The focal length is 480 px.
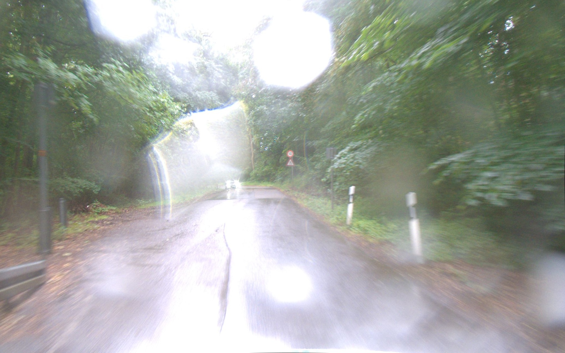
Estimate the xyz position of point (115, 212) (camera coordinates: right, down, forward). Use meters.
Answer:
(-7.81, 1.67, 21.64)

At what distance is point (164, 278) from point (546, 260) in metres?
6.18

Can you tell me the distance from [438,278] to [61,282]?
558 cm

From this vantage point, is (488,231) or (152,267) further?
(488,231)

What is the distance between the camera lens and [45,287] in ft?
21.3

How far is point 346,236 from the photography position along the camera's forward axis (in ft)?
39.6

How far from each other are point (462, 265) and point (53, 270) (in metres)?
6.57

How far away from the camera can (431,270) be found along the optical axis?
24.9 feet

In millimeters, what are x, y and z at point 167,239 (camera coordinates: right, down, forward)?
(-2893, 1534, 11527)

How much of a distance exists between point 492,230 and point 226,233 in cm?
655

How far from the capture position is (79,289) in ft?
21.7

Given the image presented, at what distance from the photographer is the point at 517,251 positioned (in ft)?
28.0

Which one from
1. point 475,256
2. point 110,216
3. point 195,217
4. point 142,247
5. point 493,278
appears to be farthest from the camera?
point 110,216

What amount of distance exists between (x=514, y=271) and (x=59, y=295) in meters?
6.70

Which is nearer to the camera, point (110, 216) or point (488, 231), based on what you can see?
point (488, 231)

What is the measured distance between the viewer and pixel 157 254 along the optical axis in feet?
30.0

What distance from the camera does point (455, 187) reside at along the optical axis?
16154 millimetres

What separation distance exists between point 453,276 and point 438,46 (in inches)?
147

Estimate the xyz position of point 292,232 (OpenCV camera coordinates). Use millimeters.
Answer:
(139, 1523, 12874)

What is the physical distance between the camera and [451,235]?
9.85m

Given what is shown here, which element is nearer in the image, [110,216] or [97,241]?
[97,241]

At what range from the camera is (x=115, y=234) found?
1295 centimetres

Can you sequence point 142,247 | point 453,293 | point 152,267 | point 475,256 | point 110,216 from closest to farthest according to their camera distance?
point 453,293 < point 152,267 < point 475,256 < point 142,247 < point 110,216
